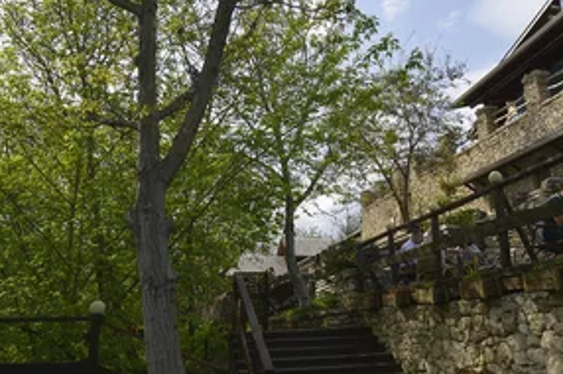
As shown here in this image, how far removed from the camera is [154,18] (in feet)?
26.2

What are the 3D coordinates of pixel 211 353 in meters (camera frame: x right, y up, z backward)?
(-1.34, -3.32, -12.72)

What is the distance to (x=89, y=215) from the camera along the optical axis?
1006 cm

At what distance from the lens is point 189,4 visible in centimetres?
1097

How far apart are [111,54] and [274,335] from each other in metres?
5.45

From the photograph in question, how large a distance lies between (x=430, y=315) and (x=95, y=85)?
19.8ft

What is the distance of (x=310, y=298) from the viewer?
1646cm

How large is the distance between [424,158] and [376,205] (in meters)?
6.01

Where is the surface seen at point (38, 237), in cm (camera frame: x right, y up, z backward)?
(-369, -74, -994)

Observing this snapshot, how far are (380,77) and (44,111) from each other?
12.3 m

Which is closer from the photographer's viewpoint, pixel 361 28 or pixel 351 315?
pixel 361 28

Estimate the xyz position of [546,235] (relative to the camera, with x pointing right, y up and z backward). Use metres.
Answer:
(2.76, -0.50, -6.01)

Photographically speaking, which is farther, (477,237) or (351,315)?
(351,315)

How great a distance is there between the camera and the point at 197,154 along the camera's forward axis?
11203 millimetres

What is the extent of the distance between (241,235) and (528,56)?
11.4 metres

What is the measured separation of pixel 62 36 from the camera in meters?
10.5

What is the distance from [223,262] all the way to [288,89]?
5.26 meters

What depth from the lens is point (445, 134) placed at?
62.6ft

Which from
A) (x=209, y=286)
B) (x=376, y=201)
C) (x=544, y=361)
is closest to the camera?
(x=544, y=361)

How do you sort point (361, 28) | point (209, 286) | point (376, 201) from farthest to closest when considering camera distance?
point (376, 201)
point (209, 286)
point (361, 28)

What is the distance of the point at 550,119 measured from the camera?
15549 millimetres

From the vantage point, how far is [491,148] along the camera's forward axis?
1812 centimetres

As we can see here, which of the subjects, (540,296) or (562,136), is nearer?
(540,296)
